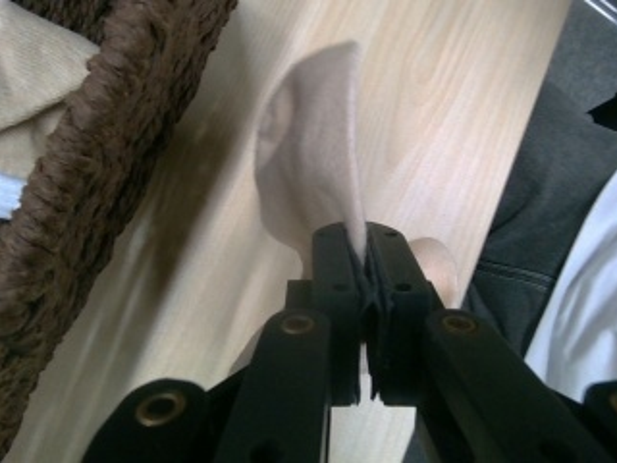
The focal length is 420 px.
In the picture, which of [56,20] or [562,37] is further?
[562,37]

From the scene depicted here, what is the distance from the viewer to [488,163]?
239mm

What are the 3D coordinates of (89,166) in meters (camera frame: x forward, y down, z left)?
(0.080, -0.012, 0.041)

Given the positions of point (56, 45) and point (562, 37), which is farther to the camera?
point (562, 37)

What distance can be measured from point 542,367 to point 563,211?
0.407 ft

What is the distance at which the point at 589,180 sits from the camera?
0.331 metres

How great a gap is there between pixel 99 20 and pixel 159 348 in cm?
14.2

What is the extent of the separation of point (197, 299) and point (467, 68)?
193 mm

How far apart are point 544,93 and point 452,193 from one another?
177 mm

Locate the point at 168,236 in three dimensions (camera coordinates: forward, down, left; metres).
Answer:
(0.188, 0.002, 0.062)

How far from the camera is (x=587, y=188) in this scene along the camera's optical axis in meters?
0.330

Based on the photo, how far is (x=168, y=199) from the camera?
18.8 centimetres

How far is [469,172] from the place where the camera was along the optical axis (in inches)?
9.23

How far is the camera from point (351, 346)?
8.1 centimetres

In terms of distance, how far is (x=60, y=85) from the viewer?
0.150 metres

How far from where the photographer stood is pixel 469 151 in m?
0.235

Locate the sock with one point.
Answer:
[315, 164]

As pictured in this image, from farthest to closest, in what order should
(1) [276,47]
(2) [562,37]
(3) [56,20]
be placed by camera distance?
(2) [562,37]
(1) [276,47]
(3) [56,20]
